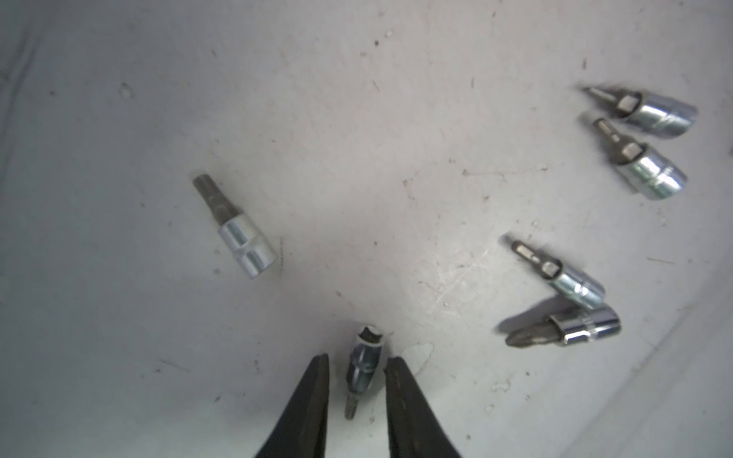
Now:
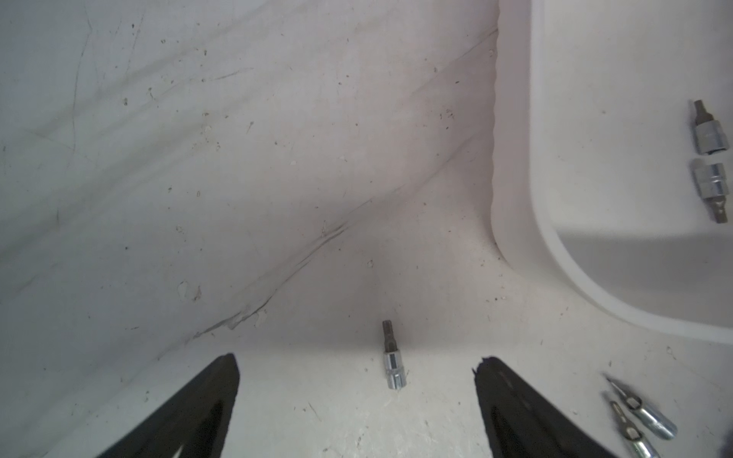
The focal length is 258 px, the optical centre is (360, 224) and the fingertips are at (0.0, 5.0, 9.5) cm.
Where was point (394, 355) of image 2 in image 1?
[234, 224]
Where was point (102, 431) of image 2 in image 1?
out of view
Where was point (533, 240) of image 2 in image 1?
out of view
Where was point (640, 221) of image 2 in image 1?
out of view
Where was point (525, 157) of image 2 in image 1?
out of view
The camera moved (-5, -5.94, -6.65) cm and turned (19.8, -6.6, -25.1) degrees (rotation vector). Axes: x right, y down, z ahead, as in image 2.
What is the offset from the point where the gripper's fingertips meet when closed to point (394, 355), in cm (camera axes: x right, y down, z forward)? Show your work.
Same point in image 1: (234, 224)
Lens distortion: small
Without the rotation = (234, 224) rotated by (-19.8, 6.6, 25.1) degrees = (258, 264)
Disparity in x = 258 - 394 = -136 px
Pixels from centre = 258 - 360 = -102 px
Depth = (focal length * move right - pixels from centre * move ahead) / disparity = (258 * (-5) - (-102) * (-6.65)) / (-136) = (-1290 - 678.3) / (-136) = -1968.3 / (-136) = 14.5 cm
Right of the camera ≈ 1.9 cm
Down from the camera ≈ 6.9 cm
From the fingertips = (right, down, depth) - fingertips = (1.9, 6.9, 14.5) - (0.0, 5.0, 9.5) = (1.9, 1.9, 5.0) cm
Between the fingers? no
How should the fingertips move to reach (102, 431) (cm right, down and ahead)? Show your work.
Same point in image 1: out of view, so can't triangulate
Estimated depth ≈ 15.8 cm
Right of the camera ≈ -15.9 cm
Down from the camera ≈ 11.9 cm
From the fingertips = (right, down, depth) - fingertips = (-15.9, 11.9, 15.8) - (0.0, 5.0, 9.5) = (-15.9, 6.9, 6.3) cm
Between the fingers? no
